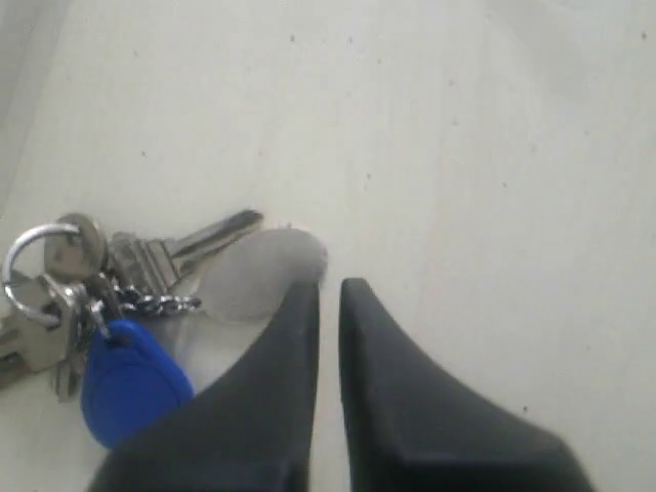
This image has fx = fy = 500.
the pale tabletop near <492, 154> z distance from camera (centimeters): 14.7
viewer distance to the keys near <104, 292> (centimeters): 14.4
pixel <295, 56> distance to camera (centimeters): 15.9
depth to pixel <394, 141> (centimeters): 15.1
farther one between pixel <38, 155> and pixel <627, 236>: pixel <38, 155>
